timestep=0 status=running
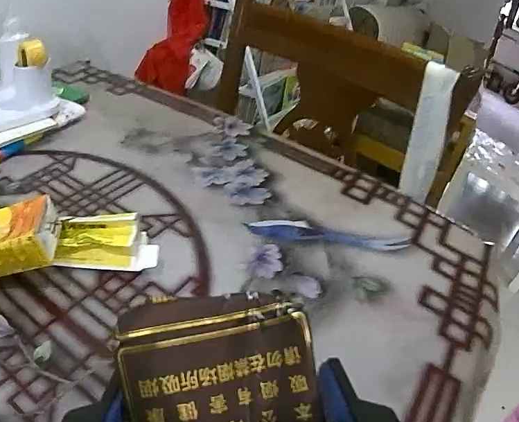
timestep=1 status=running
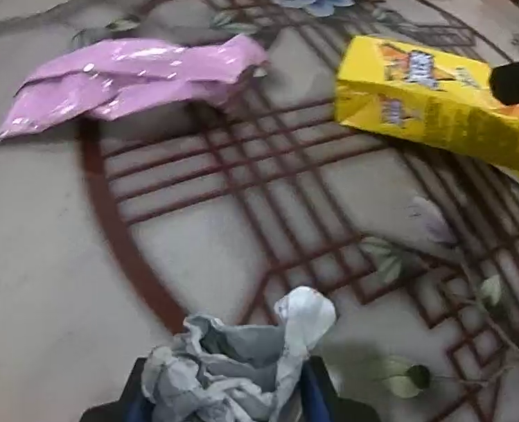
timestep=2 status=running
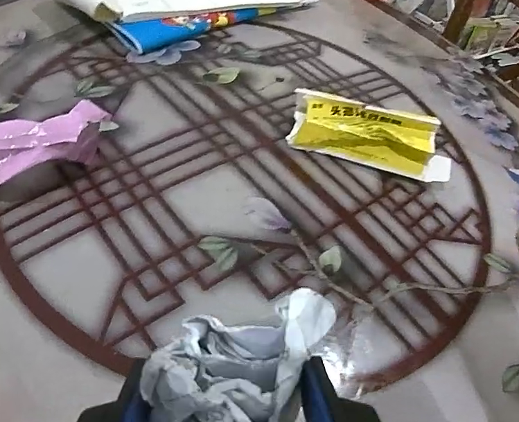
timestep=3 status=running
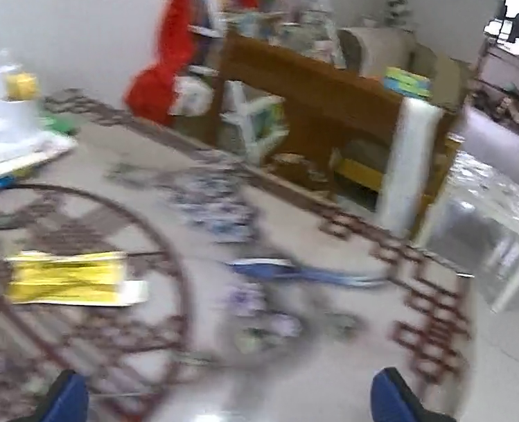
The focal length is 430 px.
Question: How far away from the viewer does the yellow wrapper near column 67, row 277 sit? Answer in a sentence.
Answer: From the viewpoint of this photo, the yellow wrapper near column 67, row 277 is 15.1 in away.

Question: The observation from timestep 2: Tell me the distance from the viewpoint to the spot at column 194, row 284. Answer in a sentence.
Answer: Measured from the camera, the spot at column 194, row 284 is 9.6 in away.

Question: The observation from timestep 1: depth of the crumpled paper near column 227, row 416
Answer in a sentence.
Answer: In camera coordinates, the crumpled paper near column 227, row 416 has a depth of 3.6 in.

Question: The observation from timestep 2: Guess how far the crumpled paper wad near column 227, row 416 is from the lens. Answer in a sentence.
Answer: The range from the camera to the crumpled paper wad near column 227, row 416 is 3.6 in.

